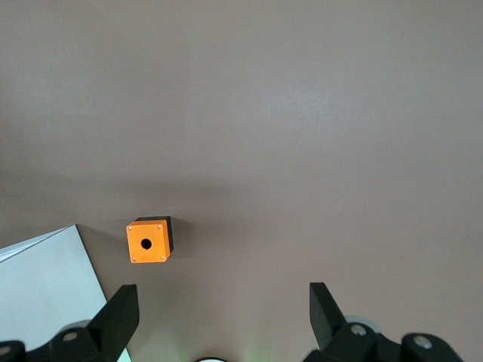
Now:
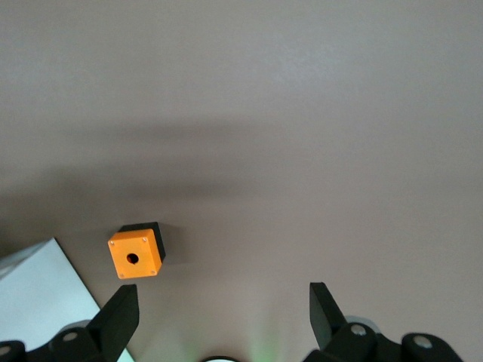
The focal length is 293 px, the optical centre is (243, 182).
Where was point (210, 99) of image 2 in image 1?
[227, 113]
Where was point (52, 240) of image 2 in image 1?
[73, 226]
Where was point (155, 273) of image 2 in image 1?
[164, 260]
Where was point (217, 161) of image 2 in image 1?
[228, 165]
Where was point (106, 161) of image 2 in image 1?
[132, 158]
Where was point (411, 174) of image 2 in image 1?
[393, 188]
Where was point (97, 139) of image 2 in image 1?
[128, 139]
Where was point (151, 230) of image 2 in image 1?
[164, 220]
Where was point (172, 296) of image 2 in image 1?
[174, 289]
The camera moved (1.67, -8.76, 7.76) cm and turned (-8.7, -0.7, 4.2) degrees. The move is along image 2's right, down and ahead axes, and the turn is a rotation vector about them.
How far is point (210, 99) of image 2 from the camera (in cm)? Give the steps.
Same point in image 1: (227, 113)
Lens distortion: small
Without the rotation = (227, 113) rotated by (8.7, 0.7, -4.2) degrees = (223, 65)
Parallax in y = 65 - 99 = -34 px
Pixels from centre = 65 - 182 = -117 px
Depth = (focal length × move down - pixels from centre × move ahead) / parallax = (293 × (-8.76) - (-117) × 7.76) / (-34) = (-2566.68 - (-907.92)) / (-34) = -1658.76 / (-34) = 48.8 cm
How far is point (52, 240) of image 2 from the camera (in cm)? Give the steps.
Same point in image 1: (73, 226)
Lens distortion: small
Without the rotation = (73, 226) rotated by (8.7, 0.7, -4.2) degrees = (82, 193)
Parallax in y = 193 - 240 = -47 px
Pixels from centre = 193 - 182 = 11 px
Depth = (focal length × move down - pixels from centre × move ahead) / parallax = (293 × (-8.76) - 11 × 7.76) / (-47) = (-2566.68 - 85.36) / (-47) = -2652.04 / (-47) = 56.4 cm
